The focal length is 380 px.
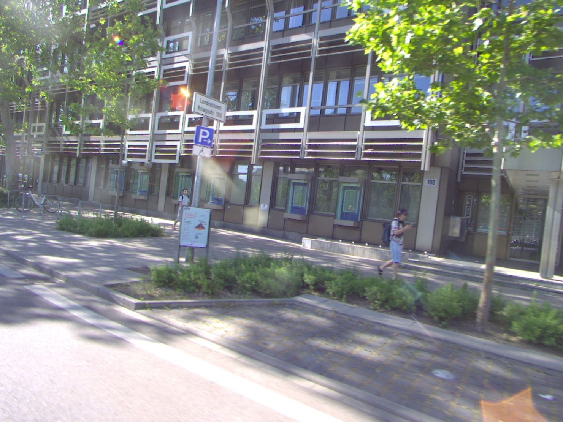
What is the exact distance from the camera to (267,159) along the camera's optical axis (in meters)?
17.8

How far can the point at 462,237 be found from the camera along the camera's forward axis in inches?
582

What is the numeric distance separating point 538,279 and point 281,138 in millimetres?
10549

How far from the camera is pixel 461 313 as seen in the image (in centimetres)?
562

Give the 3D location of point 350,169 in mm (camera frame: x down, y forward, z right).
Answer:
(-1755, 16249, 3018)

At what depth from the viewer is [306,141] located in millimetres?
15425

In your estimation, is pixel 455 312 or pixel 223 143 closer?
pixel 455 312

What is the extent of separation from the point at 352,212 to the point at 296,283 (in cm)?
901

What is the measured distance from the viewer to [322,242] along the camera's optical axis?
14.2m

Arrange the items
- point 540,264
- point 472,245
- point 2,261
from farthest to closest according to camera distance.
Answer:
point 472,245 > point 540,264 > point 2,261

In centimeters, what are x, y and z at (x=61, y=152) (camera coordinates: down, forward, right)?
(-387, 2685, -1524)

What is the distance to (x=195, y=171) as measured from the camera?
67.8 ft

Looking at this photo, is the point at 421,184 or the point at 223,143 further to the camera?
the point at 223,143

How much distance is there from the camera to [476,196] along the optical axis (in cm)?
1547

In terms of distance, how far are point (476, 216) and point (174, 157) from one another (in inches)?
626

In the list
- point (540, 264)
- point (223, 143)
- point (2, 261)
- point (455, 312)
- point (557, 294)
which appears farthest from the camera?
point (223, 143)

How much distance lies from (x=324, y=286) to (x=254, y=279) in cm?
176

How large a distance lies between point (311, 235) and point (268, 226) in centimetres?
232

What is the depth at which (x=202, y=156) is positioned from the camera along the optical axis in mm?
8715

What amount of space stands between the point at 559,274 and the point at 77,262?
13098 mm

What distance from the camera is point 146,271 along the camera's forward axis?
24.1 ft

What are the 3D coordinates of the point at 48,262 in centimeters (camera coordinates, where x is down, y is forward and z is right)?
(96, 743, -448)

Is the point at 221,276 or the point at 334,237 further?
the point at 334,237
